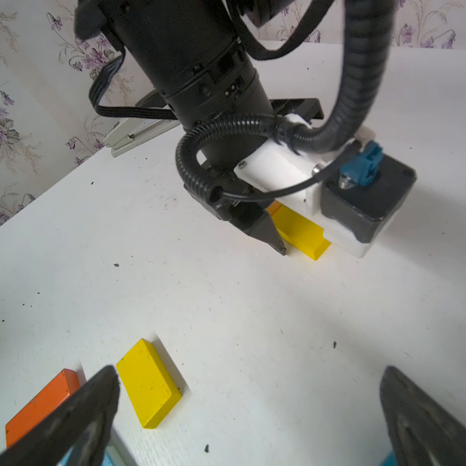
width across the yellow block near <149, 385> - 0.035 m
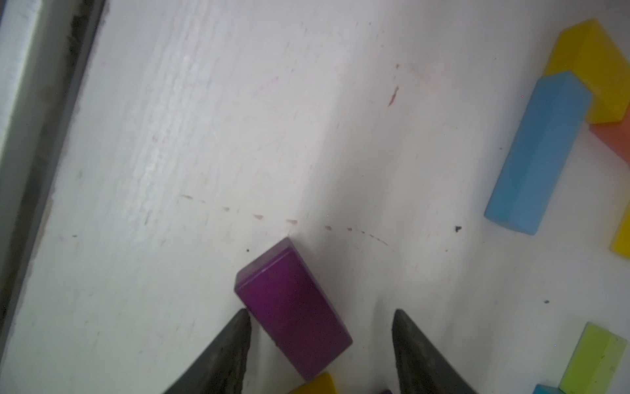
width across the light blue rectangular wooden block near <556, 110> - 0.035 m
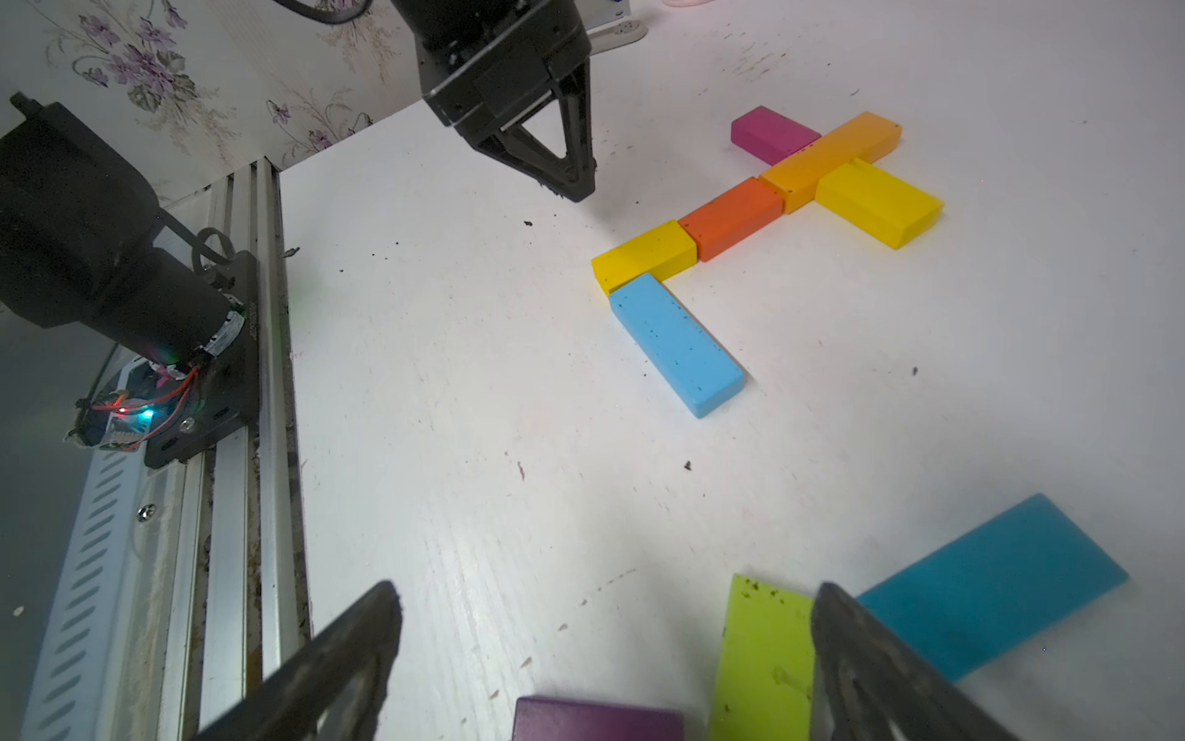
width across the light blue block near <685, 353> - 0.032 m
